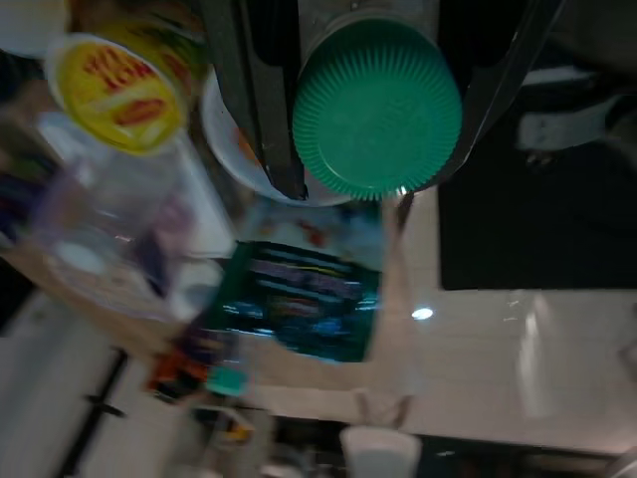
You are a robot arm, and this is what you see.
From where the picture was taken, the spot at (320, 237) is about 34.2 centimetres away.
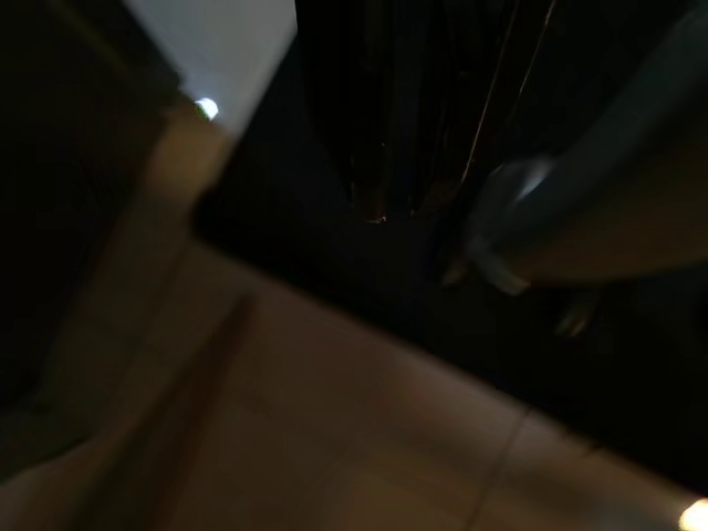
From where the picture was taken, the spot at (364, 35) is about 6.6 centimetres away.
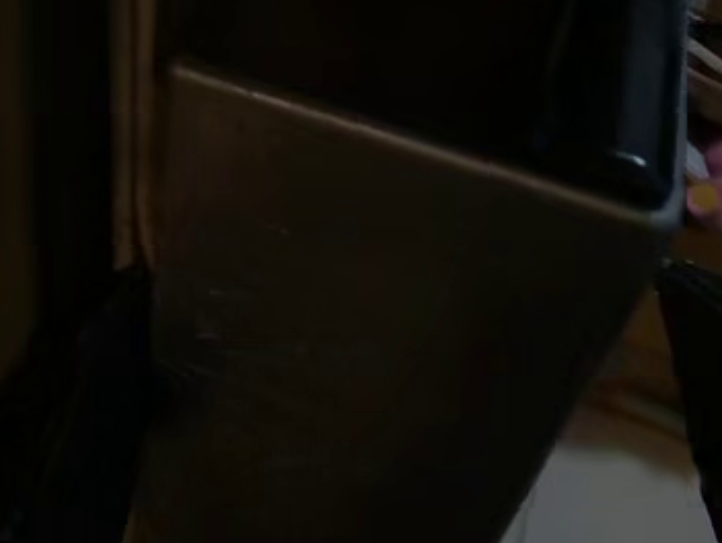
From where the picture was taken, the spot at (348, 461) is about 10.2 centimetres away.
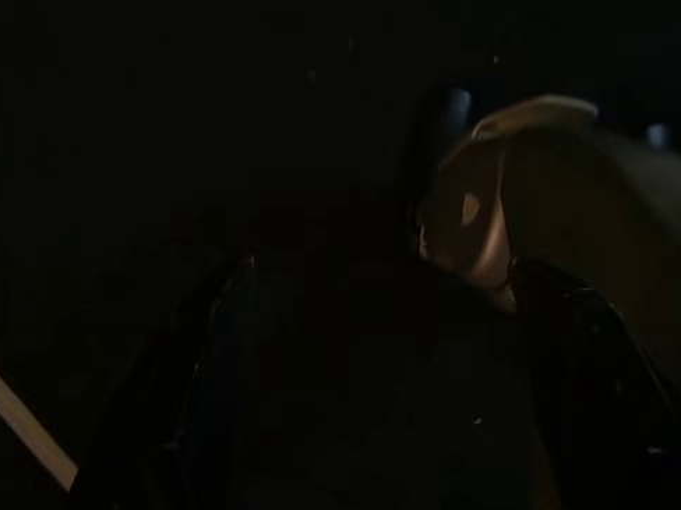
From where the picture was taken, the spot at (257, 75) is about 50.8 centimetres away.
